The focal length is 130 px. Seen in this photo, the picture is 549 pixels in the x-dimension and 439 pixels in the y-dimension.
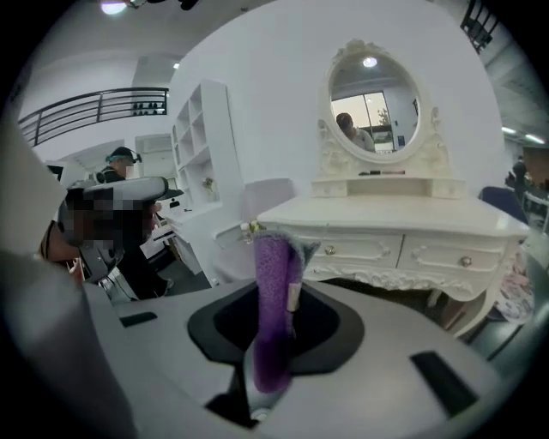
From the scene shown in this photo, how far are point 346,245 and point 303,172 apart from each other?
560 millimetres

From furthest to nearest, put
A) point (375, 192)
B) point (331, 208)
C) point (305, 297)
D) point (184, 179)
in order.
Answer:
point (184, 179), point (375, 192), point (331, 208), point (305, 297)

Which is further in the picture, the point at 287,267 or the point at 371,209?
the point at 371,209

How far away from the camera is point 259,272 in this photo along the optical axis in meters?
0.087

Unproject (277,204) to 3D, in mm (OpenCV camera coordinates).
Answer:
(1, -89, 950)

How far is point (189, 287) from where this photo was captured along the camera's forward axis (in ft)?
3.741

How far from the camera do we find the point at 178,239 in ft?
3.896

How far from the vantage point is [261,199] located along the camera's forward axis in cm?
103.3

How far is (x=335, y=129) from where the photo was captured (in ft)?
1.815

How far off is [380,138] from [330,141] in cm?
25.7

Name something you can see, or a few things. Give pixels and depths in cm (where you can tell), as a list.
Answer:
- oval mirror [374,81]
- purple cloth [275,257]: 8.4 cm

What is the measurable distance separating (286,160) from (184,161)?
1270 mm

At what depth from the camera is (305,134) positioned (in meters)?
0.680

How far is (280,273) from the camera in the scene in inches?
3.28

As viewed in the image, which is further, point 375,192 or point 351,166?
point 351,166

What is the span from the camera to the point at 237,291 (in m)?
0.076

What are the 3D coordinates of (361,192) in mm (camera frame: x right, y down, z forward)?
(390, -111, 535)

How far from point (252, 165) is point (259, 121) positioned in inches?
13.45
